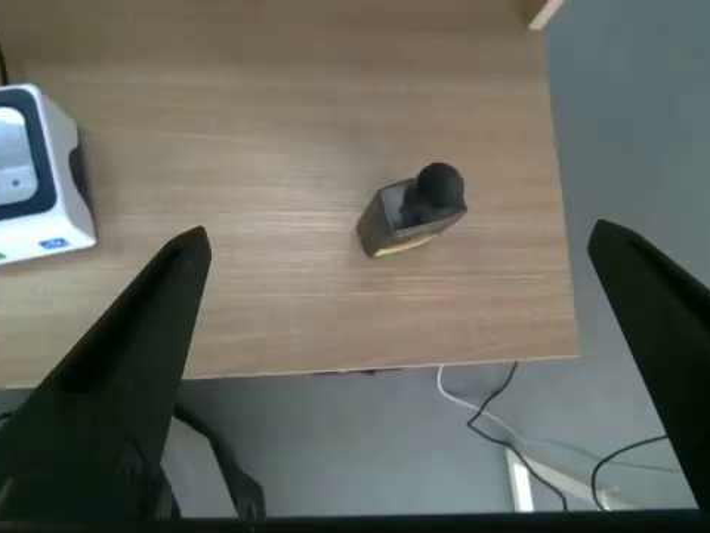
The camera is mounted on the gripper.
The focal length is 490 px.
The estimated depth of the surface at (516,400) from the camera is one thousand two hundred nine millimetres.
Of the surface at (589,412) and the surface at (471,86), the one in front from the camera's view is the surface at (471,86).
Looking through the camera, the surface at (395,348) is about four hundred twenty millimetres away.
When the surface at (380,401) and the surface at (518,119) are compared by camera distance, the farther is the surface at (380,401).
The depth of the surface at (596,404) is one thousand two hundred forty-two millimetres.
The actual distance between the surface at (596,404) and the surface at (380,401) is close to five hundred seventy-three millimetres.
